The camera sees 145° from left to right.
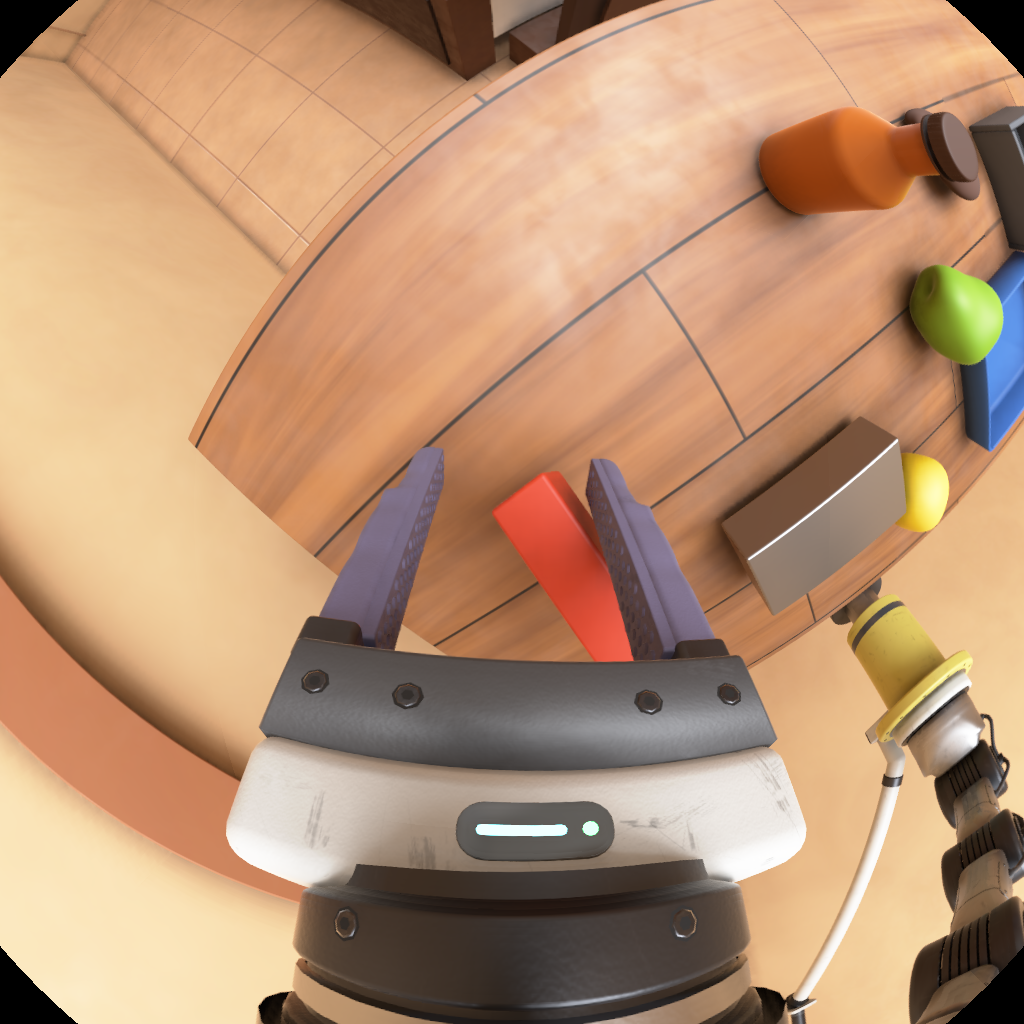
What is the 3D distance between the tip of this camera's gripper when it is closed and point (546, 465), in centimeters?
6.7

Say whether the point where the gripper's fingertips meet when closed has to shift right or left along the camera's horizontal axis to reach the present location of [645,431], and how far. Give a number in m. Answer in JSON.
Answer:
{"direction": "right", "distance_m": 0.074}

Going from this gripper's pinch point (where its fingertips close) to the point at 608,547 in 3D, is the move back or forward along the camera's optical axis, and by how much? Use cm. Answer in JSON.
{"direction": "back", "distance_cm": 3.9}

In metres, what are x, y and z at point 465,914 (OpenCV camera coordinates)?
(-0.004, 0.035, 0.022)

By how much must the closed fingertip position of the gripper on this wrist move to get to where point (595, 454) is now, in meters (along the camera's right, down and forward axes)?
(0.046, -0.016, 0.060)

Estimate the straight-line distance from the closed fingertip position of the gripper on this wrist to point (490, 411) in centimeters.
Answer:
6.1

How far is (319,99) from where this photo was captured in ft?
1.769

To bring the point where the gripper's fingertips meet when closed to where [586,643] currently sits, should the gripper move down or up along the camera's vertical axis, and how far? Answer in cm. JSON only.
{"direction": "down", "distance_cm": 7.0}

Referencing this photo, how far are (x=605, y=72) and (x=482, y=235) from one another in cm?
11.9

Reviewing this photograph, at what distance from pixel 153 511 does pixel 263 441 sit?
21.6 centimetres

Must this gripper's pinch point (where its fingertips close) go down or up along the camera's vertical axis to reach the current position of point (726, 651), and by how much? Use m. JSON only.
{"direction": "down", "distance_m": 0.047}

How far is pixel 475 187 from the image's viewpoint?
152 millimetres

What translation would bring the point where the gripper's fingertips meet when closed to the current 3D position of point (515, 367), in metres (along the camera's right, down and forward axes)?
(0.000, -0.058, 0.034)

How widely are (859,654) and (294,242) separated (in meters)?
1.419

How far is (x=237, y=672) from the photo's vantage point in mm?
289

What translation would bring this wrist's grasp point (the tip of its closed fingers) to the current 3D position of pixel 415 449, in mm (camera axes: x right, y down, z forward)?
(-57, -19, 58)

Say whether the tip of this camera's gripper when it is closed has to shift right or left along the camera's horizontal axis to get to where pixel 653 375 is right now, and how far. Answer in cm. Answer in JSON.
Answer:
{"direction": "right", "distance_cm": 7.5}

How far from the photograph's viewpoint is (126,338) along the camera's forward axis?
0.326m

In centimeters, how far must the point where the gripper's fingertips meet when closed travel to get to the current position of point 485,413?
6.2

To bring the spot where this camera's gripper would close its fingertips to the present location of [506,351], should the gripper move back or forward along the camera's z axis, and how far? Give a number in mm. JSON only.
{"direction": "forward", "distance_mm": 30}
